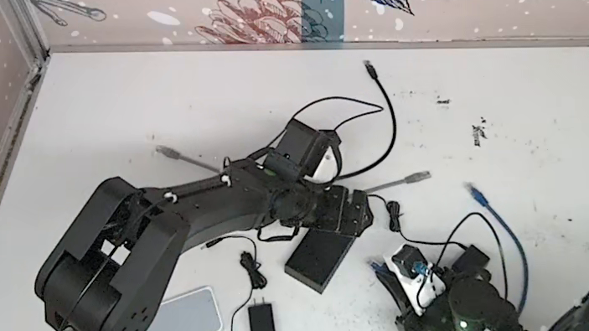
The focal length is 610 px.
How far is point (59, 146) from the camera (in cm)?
109.0
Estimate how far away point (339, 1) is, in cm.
123.1
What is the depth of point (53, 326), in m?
0.54
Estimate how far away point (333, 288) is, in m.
0.92
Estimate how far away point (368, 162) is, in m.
1.06
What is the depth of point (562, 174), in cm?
105.7
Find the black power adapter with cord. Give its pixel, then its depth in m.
(261, 319), 0.858 m
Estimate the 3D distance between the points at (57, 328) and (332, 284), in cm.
46.4
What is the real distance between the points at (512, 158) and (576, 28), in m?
0.38
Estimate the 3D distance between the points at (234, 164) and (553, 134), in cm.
67.3
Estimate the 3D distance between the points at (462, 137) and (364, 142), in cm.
17.7
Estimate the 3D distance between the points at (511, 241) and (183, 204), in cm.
60.9
